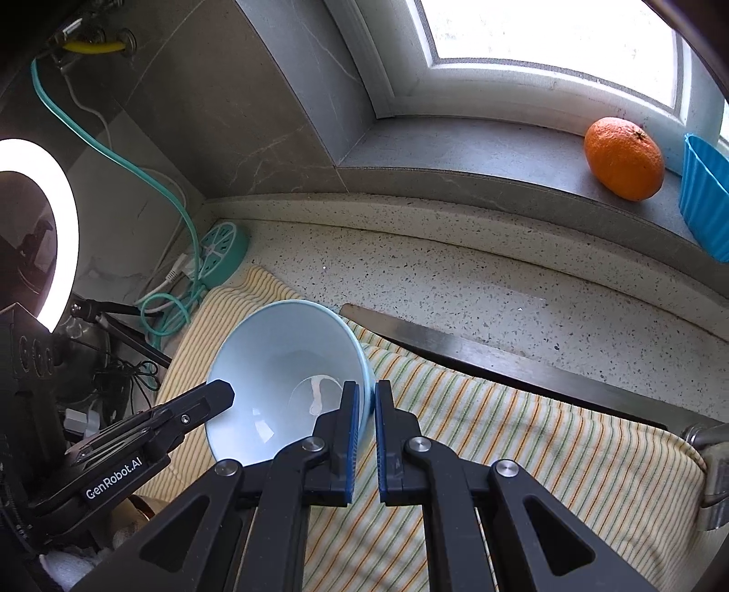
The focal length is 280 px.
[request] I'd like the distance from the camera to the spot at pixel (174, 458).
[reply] Around 9.5 inches.
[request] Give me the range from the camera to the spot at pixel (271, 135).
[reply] Around 9.7 inches.
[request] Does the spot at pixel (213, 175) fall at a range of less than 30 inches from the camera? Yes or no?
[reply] Yes.
